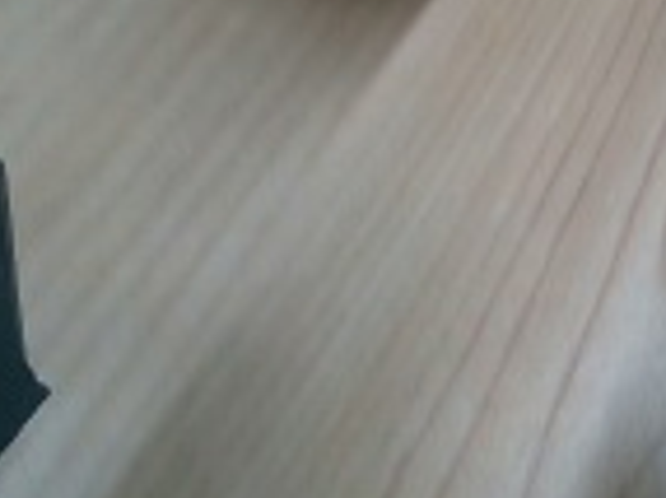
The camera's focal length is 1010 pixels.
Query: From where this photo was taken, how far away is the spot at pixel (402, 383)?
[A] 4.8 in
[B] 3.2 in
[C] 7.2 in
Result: A
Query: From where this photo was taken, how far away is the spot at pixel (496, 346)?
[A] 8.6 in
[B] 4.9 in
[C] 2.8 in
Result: B
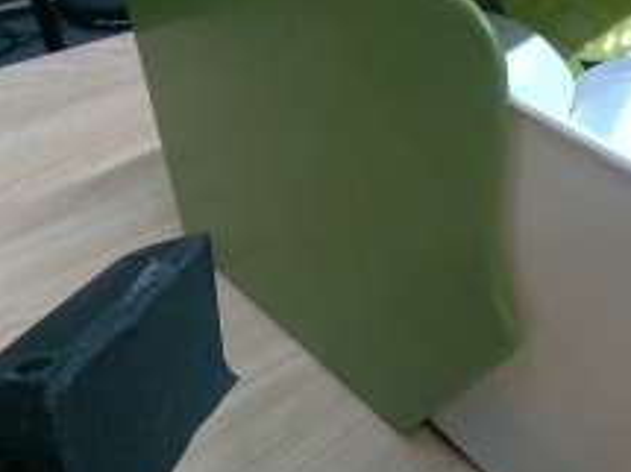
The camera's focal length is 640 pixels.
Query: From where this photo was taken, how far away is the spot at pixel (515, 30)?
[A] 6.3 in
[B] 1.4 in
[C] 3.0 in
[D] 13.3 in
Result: A
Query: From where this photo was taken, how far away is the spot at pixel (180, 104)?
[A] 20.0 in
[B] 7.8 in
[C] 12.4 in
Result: B
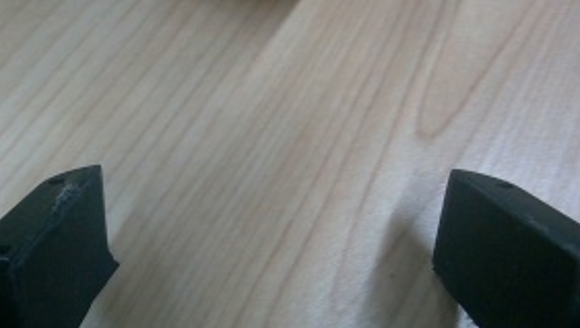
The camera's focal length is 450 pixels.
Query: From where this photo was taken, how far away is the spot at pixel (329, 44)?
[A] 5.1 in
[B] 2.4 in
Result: A
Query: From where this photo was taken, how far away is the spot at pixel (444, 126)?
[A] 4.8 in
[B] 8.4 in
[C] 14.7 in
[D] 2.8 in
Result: A
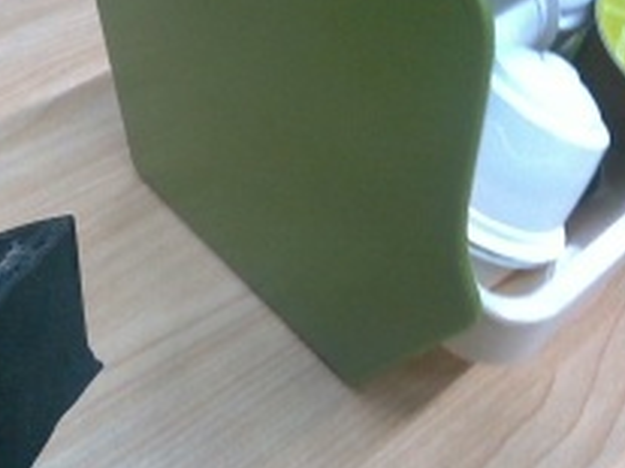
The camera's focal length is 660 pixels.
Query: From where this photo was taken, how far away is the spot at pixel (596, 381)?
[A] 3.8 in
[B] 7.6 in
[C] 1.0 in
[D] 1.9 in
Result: B
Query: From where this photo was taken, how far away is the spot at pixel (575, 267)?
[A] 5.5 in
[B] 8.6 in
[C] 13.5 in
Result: A
